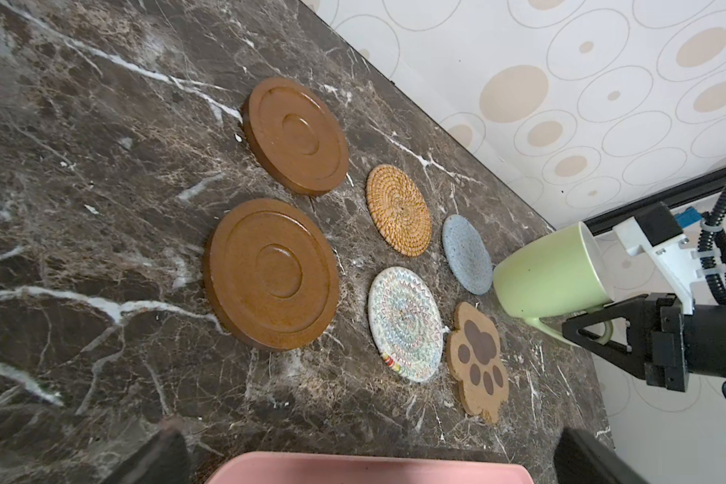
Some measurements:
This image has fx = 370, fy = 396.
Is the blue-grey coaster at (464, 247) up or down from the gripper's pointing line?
To aim directly at the blue-grey coaster at (464, 247), the end effector must shift, in its own frame, down.
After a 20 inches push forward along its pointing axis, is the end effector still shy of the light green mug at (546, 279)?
No
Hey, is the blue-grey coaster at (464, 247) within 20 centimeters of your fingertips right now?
No
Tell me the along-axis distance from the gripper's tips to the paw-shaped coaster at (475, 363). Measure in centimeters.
Approx. 26.3 centimeters.
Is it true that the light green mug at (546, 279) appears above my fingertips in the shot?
Yes.
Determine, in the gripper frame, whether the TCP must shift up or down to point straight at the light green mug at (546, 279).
To aim directly at the light green mug at (546, 279), the end effector must shift, in its own frame, down.
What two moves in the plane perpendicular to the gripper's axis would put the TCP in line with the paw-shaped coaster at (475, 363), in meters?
In the gripper's own frame, pointing the fingers straight at the paw-shaped coaster at (475, 363) calls for a shift of 0.122 meters right and 0.224 meters down.
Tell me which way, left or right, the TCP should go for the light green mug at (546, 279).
Confirmed: right.
